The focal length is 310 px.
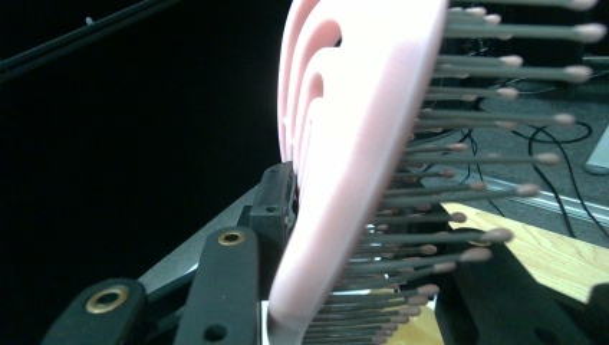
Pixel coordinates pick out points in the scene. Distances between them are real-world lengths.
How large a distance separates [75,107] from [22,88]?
11.0 centimetres

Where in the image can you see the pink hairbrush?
(359, 144)

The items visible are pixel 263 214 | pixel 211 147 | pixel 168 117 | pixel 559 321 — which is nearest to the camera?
pixel 559 321

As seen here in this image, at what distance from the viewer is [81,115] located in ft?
2.772

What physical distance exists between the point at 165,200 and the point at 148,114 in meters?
0.309

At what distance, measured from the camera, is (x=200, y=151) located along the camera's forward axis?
3.698 feet

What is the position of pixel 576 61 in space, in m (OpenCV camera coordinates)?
(1.081, -0.440, 1.229)

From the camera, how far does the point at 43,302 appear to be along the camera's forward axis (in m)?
0.935

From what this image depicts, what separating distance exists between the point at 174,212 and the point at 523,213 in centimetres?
122.1

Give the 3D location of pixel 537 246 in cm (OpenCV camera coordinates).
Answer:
(27.8, 8.8, 36.8)

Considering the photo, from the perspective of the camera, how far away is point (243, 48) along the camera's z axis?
1115 millimetres

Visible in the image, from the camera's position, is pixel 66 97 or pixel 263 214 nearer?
pixel 263 214

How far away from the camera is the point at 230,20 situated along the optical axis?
3.447 feet

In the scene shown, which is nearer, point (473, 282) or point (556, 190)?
point (473, 282)

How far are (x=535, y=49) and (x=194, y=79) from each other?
1420 mm

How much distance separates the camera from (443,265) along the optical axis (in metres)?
0.066

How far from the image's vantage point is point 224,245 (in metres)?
0.069

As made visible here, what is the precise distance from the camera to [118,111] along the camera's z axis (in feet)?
2.969
